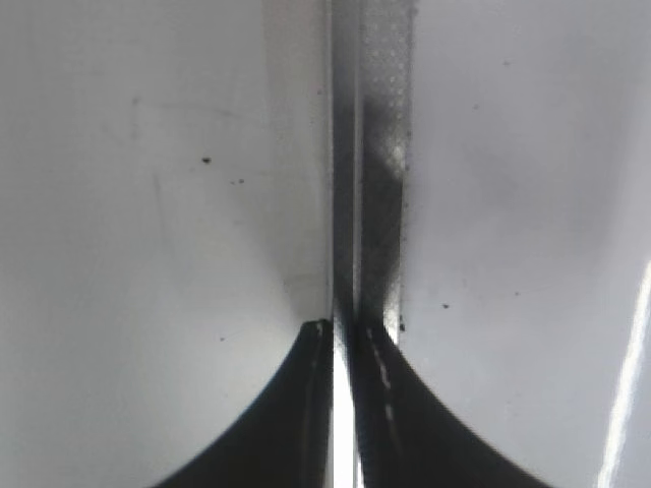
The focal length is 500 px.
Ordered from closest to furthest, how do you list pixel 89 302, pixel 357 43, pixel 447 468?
pixel 447 468, pixel 357 43, pixel 89 302

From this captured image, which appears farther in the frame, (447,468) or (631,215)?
(631,215)

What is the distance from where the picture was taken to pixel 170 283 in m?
0.122

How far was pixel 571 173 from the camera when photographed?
11.4 centimetres

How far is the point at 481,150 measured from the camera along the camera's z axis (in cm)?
11.1

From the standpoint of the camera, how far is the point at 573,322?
0.417 feet

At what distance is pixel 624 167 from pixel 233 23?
3.59 inches

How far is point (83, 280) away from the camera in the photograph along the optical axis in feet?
0.397

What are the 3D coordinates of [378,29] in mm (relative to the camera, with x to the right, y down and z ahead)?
(11, -40, 102)

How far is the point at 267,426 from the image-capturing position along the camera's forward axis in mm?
76

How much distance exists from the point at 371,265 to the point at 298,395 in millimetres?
43

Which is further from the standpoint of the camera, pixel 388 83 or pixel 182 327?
pixel 182 327

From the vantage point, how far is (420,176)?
0.370 ft

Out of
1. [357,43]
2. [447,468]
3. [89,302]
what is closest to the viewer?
[447,468]

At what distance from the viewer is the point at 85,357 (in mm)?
129

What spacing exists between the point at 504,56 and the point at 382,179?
0.035 metres

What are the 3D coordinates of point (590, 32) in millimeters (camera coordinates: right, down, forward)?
(54, -40, 104)

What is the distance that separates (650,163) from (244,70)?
3.64 inches

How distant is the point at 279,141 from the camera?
0.365 feet

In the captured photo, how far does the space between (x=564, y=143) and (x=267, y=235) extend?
0.230 feet

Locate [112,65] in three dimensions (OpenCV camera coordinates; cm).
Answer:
(-4.4, -3.3, 10.4)

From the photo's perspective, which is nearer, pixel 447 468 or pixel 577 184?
pixel 447 468
